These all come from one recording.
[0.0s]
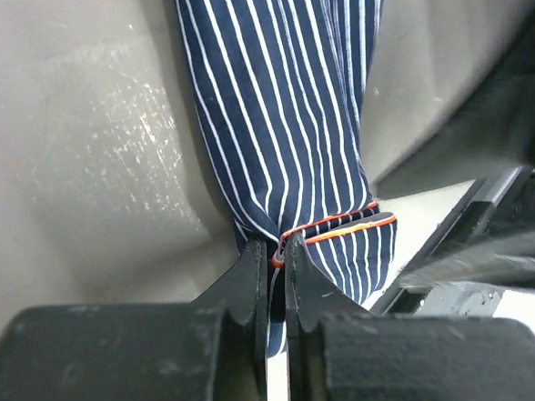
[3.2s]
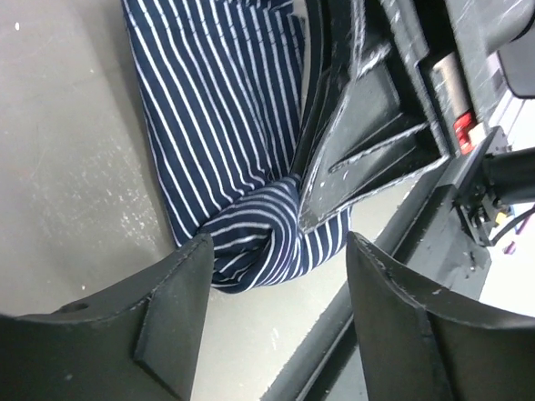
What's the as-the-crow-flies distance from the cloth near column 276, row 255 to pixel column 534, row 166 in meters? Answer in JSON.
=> {"estimate_m": 0.346}
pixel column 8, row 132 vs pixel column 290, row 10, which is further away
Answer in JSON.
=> {"estimate": "pixel column 290, row 10"}
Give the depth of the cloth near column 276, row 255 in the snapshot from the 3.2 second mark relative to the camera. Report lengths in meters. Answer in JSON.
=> {"estimate_m": 0.170}
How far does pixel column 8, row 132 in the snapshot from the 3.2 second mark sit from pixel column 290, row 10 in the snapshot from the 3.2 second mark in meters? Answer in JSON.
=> {"estimate_m": 0.159}
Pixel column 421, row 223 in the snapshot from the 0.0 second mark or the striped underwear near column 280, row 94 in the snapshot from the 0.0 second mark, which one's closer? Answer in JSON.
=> {"estimate": "striped underwear near column 280, row 94 in the snapshot from the 0.0 second mark"}
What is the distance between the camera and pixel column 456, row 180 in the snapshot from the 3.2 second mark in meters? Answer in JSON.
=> {"estimate_m": 0.383}
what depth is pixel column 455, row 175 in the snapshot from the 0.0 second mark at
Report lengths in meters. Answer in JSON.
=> {"estimate_m": 0.178}
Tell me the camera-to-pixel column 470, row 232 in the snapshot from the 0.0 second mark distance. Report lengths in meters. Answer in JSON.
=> {"estimate_m": 0.315}
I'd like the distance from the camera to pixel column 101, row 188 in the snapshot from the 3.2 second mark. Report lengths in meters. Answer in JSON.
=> {"estimate_m": 0.158}
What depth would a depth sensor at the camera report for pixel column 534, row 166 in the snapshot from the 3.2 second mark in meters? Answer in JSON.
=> {"estimate_m": 0.366}
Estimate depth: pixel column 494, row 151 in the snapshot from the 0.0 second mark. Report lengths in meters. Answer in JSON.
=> {"estimate_m": 0.166}
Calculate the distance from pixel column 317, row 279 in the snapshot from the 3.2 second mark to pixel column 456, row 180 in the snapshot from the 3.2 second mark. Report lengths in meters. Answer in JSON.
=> {"estimate_m": 0.240}
